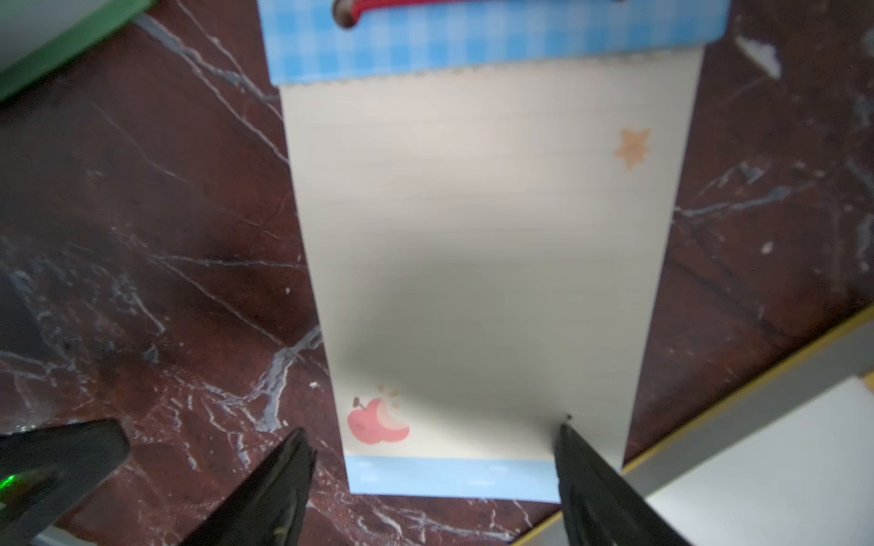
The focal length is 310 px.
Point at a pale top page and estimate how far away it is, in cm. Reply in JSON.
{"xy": [487, 186], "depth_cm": 8.2}
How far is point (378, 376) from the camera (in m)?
0.11
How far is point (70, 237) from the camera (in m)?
0.11
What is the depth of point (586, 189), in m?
0.08
